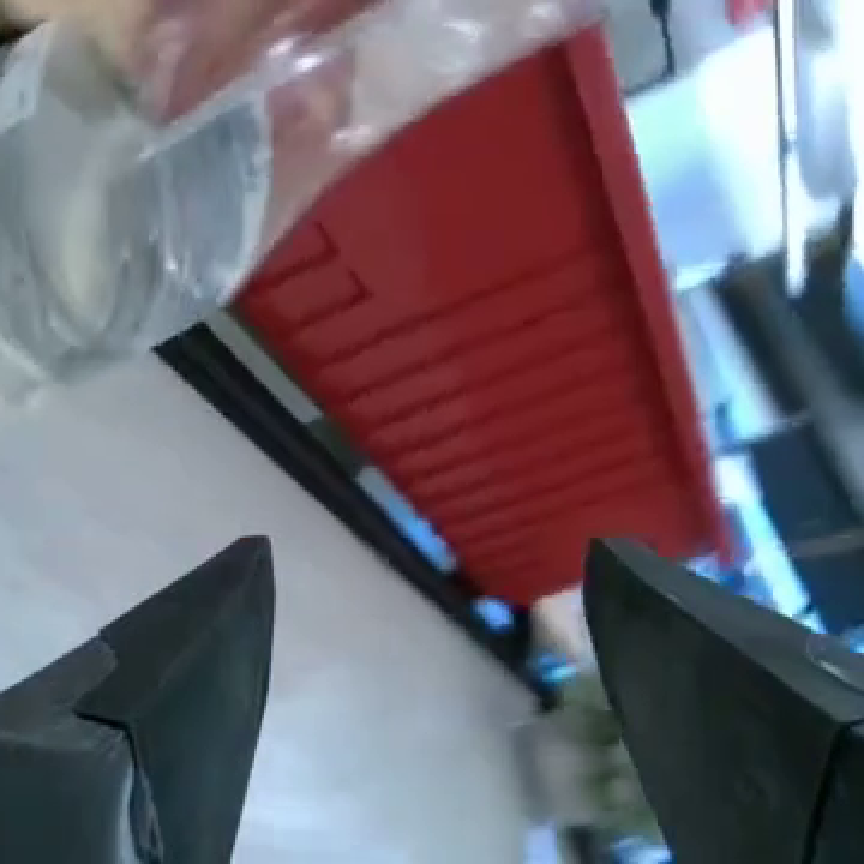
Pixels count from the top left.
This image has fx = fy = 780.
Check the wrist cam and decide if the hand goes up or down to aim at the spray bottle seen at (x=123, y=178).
up

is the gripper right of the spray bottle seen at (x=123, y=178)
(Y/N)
Y

